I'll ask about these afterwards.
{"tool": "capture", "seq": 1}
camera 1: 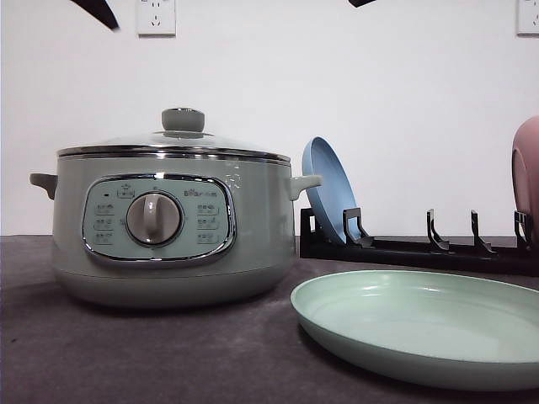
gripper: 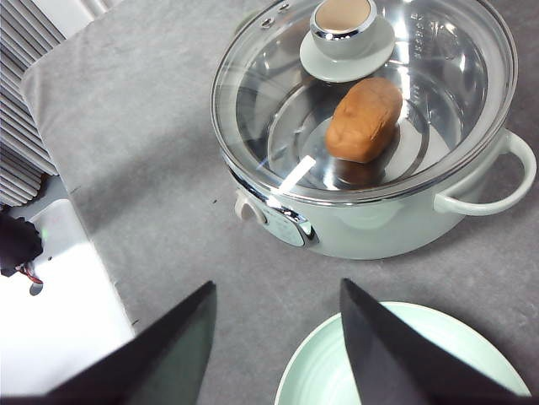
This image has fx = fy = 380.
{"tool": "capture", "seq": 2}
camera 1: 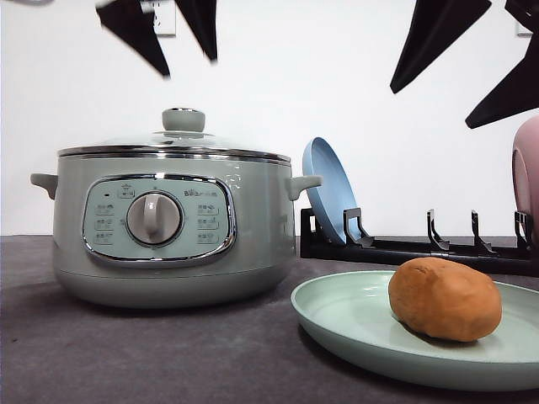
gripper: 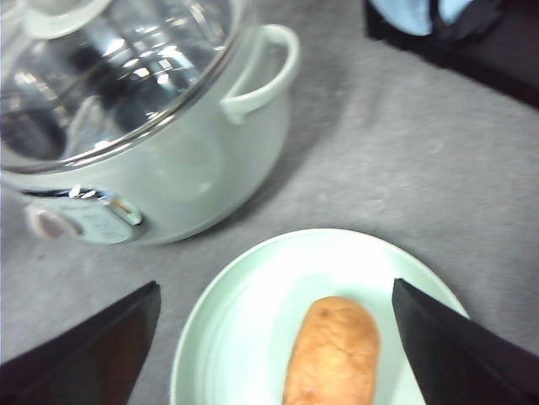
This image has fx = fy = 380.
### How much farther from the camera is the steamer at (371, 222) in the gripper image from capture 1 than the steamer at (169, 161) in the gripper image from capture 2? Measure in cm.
3.7 cm

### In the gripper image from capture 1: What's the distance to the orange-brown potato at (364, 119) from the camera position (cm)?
about 33.5 cm

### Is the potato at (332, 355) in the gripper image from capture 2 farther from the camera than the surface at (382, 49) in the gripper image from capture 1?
no

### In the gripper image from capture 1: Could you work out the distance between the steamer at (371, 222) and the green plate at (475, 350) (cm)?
about 13.8 cm

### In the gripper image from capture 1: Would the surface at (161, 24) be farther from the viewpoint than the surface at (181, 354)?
yes

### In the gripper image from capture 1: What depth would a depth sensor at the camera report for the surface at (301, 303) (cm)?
about 37.6 cm

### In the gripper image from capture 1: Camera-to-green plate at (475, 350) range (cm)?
about 30.7 cm

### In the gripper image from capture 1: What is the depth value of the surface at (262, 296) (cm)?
about 39.0 cm

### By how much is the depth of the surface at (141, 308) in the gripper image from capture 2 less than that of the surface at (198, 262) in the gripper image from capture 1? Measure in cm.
32.0 cm

